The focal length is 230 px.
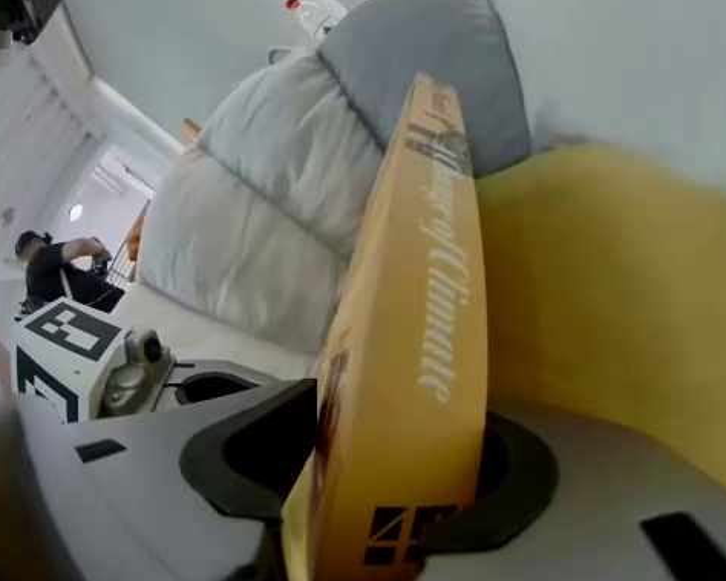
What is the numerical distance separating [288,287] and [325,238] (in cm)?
7.5

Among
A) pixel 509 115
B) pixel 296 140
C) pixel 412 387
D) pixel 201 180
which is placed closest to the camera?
pixel 412 387

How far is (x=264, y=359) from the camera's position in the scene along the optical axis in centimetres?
25.9

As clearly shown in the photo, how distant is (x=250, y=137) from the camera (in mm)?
249

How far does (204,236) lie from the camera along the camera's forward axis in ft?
0.832

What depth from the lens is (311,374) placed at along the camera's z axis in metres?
0.261

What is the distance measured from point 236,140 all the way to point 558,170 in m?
0.361

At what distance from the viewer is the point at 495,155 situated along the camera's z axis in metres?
0.183

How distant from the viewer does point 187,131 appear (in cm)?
92.3

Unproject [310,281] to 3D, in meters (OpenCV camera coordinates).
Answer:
(-0.064, -0.010, 0.276)

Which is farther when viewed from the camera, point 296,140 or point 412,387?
point 296,140

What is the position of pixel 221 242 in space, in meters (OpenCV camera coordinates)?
(-0.172, -0.054, 0.255)

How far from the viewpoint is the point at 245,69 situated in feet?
2.286

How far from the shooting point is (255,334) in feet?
0.891

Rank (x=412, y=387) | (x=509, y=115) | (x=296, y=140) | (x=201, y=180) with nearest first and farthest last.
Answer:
(x=412, y=387), (x=509, y=115), (x=296, y=140), (x=201, y=180)

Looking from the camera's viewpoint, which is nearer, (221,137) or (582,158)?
(582,158)

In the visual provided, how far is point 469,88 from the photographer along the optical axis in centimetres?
16.2

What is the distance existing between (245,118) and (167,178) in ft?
0.545

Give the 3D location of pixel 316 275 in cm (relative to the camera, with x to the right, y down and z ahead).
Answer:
(-5.7, -1.8, 27.9)

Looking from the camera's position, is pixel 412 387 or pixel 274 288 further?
pixel 274 288

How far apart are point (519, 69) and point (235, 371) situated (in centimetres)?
37.9

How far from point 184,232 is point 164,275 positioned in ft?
0.223

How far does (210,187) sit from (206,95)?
4.077 ft
